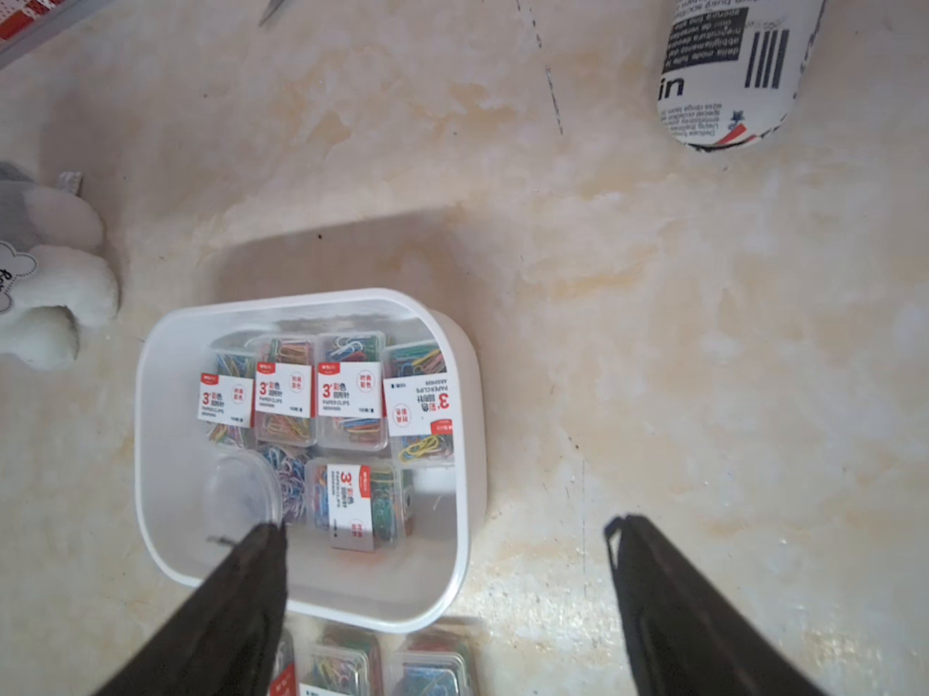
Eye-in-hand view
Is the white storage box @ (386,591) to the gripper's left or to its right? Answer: left
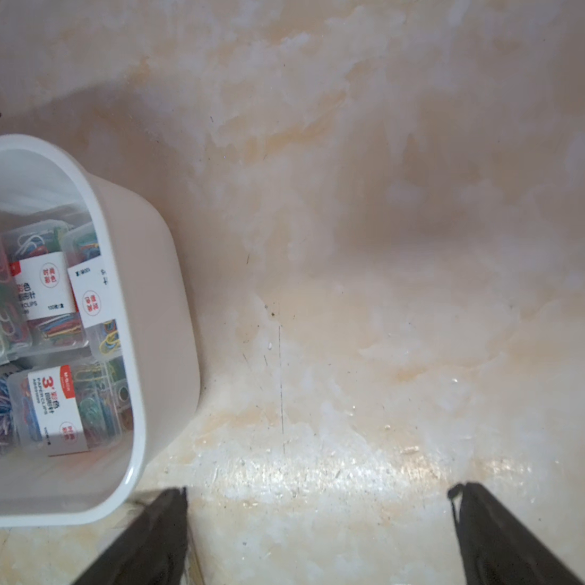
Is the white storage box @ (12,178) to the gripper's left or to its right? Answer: left
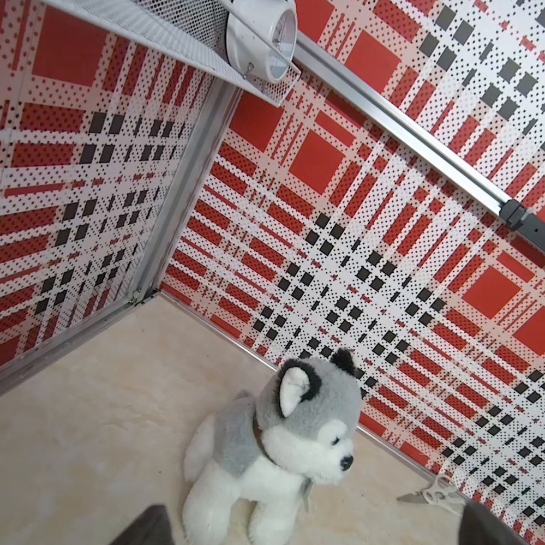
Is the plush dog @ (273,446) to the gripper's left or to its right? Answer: left
